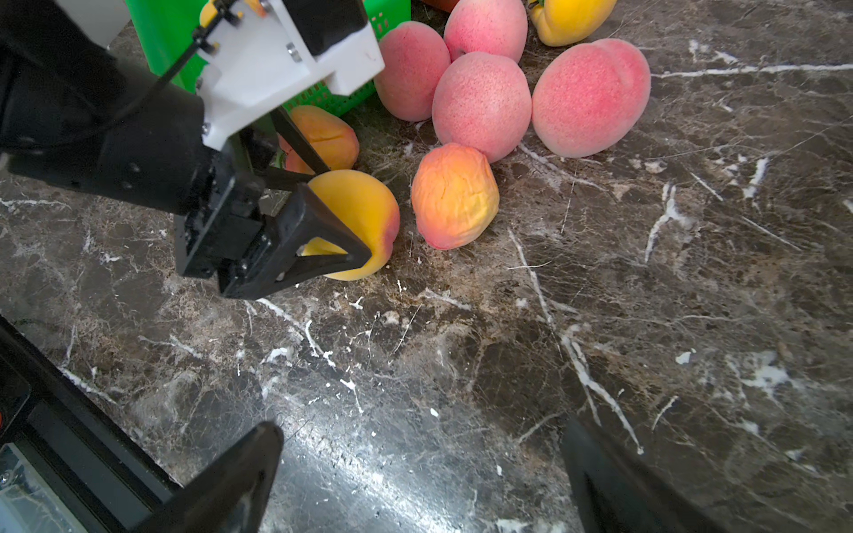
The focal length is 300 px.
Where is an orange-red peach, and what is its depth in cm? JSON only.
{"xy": [454, 187], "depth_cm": 21.1}
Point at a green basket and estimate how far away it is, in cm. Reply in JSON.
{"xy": [164, 19], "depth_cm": 33.0}
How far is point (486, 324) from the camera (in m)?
0.242
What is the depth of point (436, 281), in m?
0.262
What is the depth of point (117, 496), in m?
0.253
